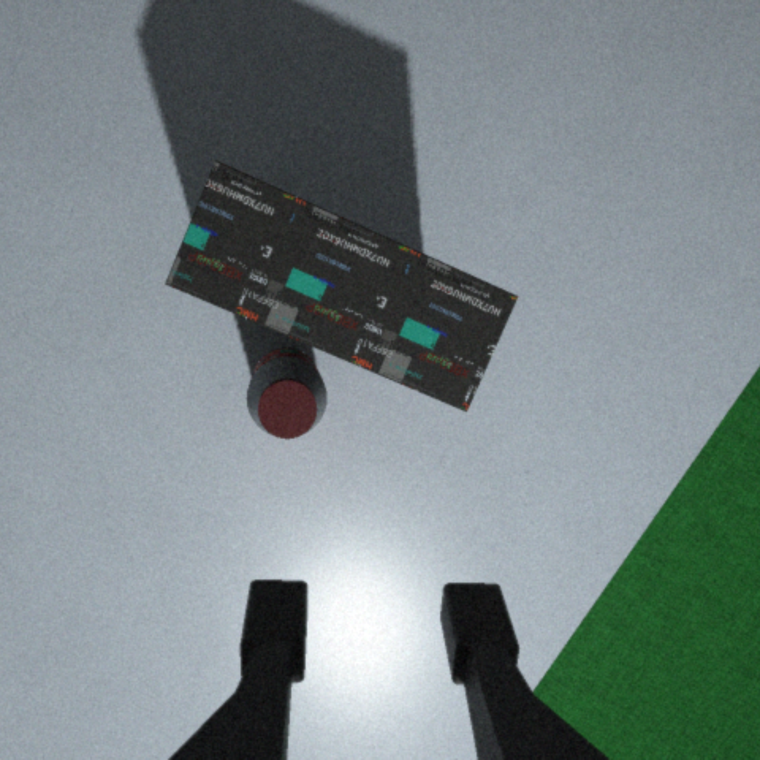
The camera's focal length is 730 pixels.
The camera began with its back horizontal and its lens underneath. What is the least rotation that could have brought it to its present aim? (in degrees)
~10°
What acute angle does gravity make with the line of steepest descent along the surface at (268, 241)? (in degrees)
~90°
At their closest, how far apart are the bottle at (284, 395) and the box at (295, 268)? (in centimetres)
~1.5cm
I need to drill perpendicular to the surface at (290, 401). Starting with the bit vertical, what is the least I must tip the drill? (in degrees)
~0°
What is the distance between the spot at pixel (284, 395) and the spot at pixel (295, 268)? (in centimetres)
~8.8cm
